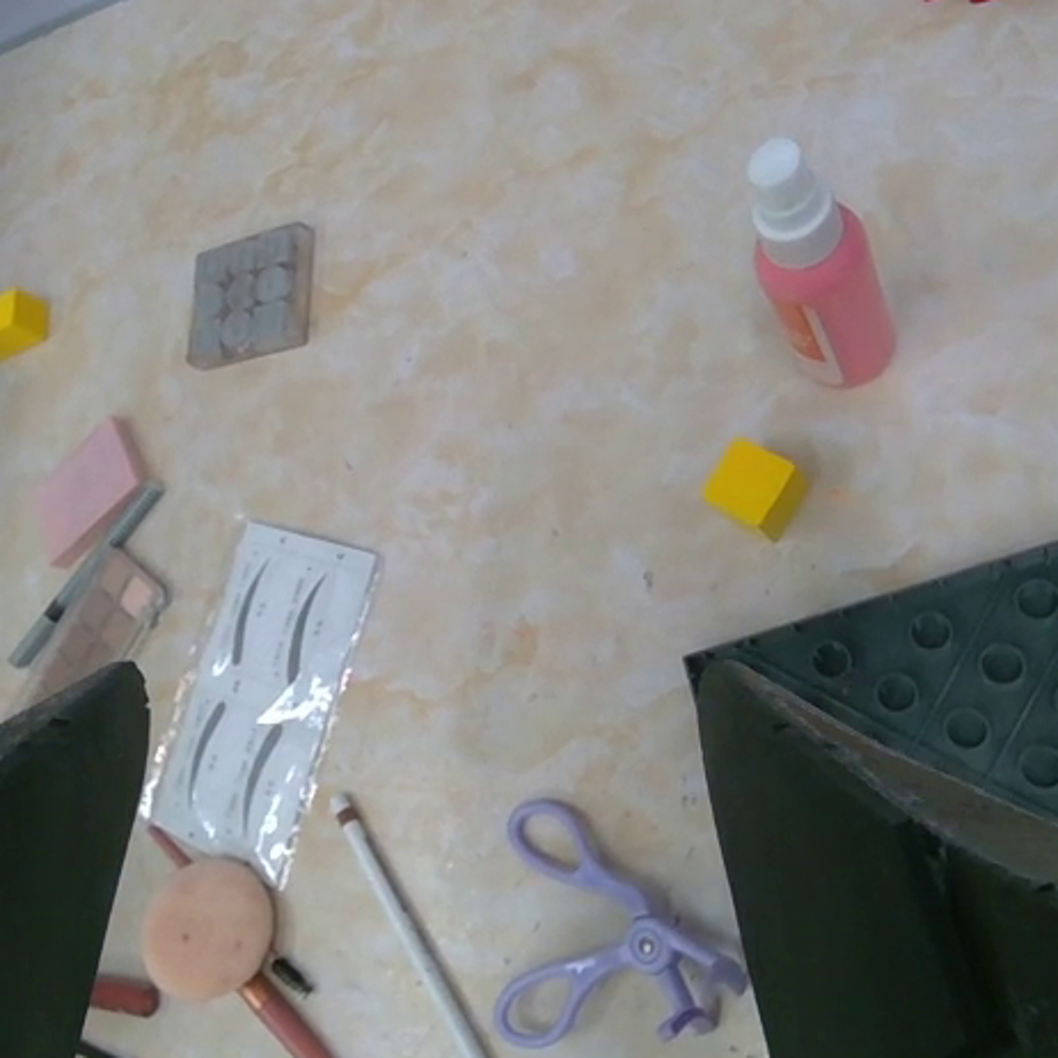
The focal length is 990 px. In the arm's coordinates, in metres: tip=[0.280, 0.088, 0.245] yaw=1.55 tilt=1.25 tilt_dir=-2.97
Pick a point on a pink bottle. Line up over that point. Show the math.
Pink bottle: at (816, 257)
Going straight down, the gripper lands at: (767, 793)
Gap right in the image ≈ 0.050 m
Gap up in the image ≈ 0.140 m
Image right, in the arm's axes = (cos(yaw), sin(yaw)) = (cos(1.55), sin(1.55)) = (0.021, 1.000)
Image up, in the arm's axes = (-sin(yaw), cos(yaw)) = (-1.000, 0.021)
Move = gap right × image right + gap up × image up = 0.050 × (0.021, 1.000) + 0.140 × (-1.000, 0.021) = (-0.139, 0.053) m
Goal = tip + move = (0.280, 0.088) + (-0.139, 0.053) = (0.141, 0.141) m
Distance to move = √((-0.139)² + 0.053²) = 0.149 m
Lined up to begin with (within 0.02 m)? 0.149 ≥ 0.02, so no
